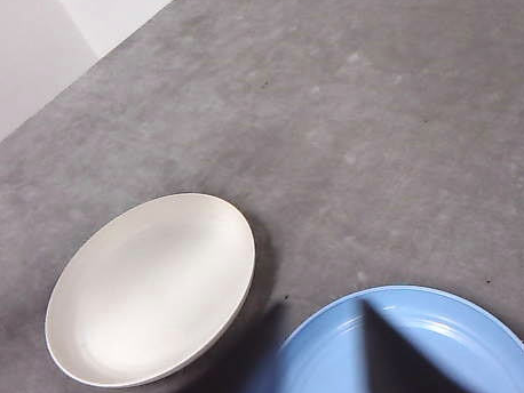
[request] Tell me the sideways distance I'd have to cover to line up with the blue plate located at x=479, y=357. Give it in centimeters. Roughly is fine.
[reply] 11 centimeters right
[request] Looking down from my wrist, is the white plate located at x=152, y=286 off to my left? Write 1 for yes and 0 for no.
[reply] 1
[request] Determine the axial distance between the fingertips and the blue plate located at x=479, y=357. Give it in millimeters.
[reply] 191 millimeters
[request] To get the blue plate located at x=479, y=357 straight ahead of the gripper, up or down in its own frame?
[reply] down
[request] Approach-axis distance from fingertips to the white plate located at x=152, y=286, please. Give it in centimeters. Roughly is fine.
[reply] 32 centimeters
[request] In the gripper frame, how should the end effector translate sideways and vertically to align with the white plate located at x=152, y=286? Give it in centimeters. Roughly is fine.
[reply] 16 centimeters left, then 19 centimeters down
